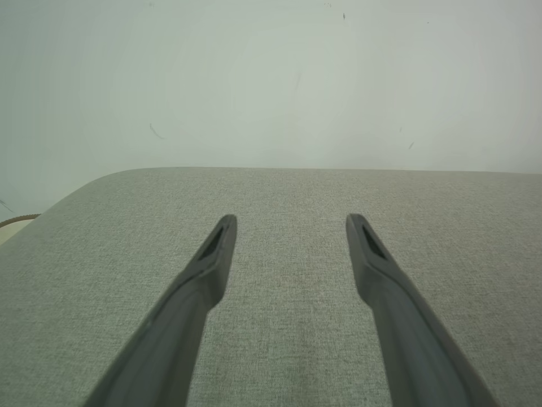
Query: For this image, is the camera closer to the spot at (390, 262) or not, when compared with the spot at (18, 30)? True or false?
Result: True.
Query: Estimate the real-world distance between the spot at (49, 264) and the spot at (150, 163).
Result: About 0.376 meters.
Query: Estimate the camera's range to the spot at (150, 163).
Result: About 0.604 meters.
Query: So how far away from us is the spot at (317, 279) in this picture?
Result: About 0.225 meters.
Query: how far is the spot at (390, 262) from the spot at (18, 30) in real life
Result: About 0.741 meters.
Query: Which sits in front relative to the camera, the spot at (49, 264) or the spot at (47, 37)?
Result: The spot at (49, 264).
Query: How far from the camera would you say the spot at (122, 200) is?
Result: About 0.356 meters.
Query: What's the straight distance from the spot at (122, 200) over to the spot at (317, 279)?
Result: About 0.268 meters.
